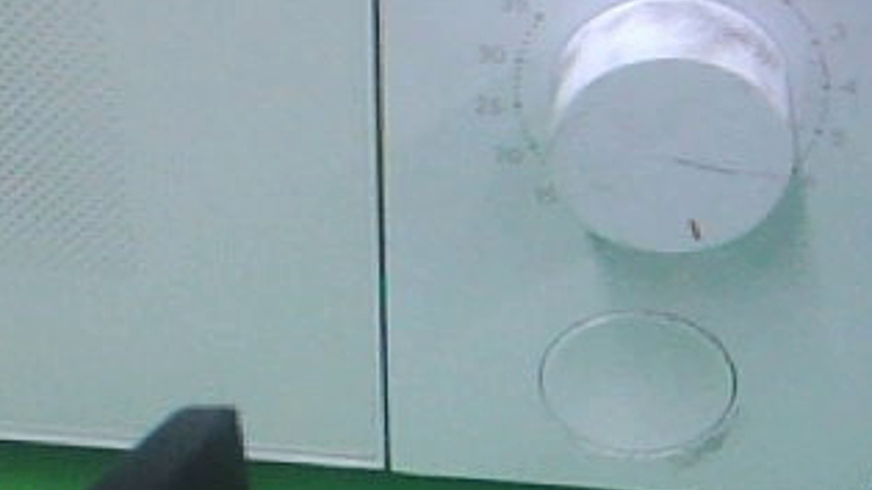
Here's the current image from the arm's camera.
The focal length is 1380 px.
Q: What distance is the timer knob @ column 671, row 145 from the camera at? A rough figure will do.
A: Roughly 8 inches from the viewpoint.
Q: Determine whether the round button @ column 643, row 383 is narrower than 2 inches.
A: Yes.
